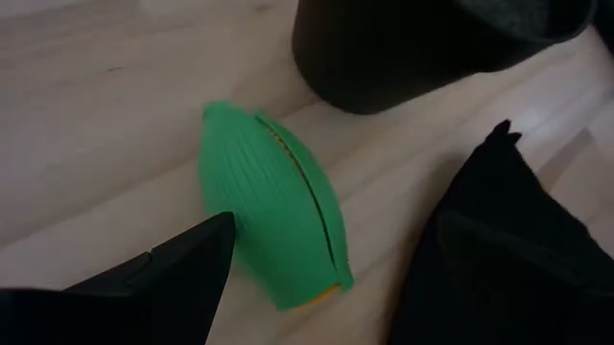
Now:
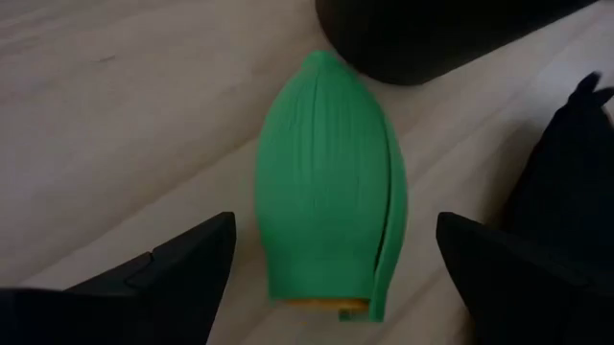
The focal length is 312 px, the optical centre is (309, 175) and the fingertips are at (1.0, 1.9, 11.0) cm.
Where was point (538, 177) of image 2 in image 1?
[453, 200]
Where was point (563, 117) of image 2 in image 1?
[480, 152]
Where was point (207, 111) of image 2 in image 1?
[191, 119]
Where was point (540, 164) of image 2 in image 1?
[455, 189]
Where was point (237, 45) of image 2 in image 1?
[223, 68]
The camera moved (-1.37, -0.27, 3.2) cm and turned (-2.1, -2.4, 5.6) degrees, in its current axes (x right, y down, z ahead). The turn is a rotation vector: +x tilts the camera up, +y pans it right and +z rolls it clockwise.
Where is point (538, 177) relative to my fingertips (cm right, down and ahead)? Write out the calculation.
Match in image 1: (453, 200)
Lens distortion: small
With the camera's turn undone = (453, 200) rotated by (2.1, 2.4, -5.6) degrees = (470, 174)
Shift in x = 470 - 538 = -68 px
Pixels from centre = 470 - 309 = 161 px
Depth = (focal length · move right - pixels from centre · move ahead) / shift = (312 · (-1.37) - 161 · 3.2) / (-68) = (-427.44 - 515.2) / (-68) = -942.64 / (-68) = 13.9 cm
Right of the camera ≈ 10.4 cm
Down from the camera ≈ 0.1 cm
Offset = (right, down, depth) - fingertips = (10.4, 0.1, 13.9) - (1.0, 1.9, 11.0) = (9.4, -1.8, 2.9) cm
Is that point where the fingertips would close? no
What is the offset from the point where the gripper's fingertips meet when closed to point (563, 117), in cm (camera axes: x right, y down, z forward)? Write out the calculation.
Match in image 1: (480, 152)
Lens distortion: small
With the camera's turn undone = (480, 152) rotated by (2.1, 2.4, -5.6) degrees = (494, 122)
Shift in x = 494 - 563 = -69 px
Pixels from centre = 494 - 309 = 185 px
Depth = (focal length · move right - pixels from centre · move ahead) / shift = (312 · (-1.37) - 185 · 3.2) / (-69) = (-427.44 - 592) / (-69) = -1019.44 / (-69) = 14.8 cm
Right of the camera ≈ 12.3 cm
Down from the camera ≈ -2.8 cm
Offset = (right, down, depth) - fingertips = (12.3, -2.8, 14.8) - (1.0, 1.9, 11.0) = (11.3, -4.7, 3.8) cm
Is that point where the fingertips would close? no
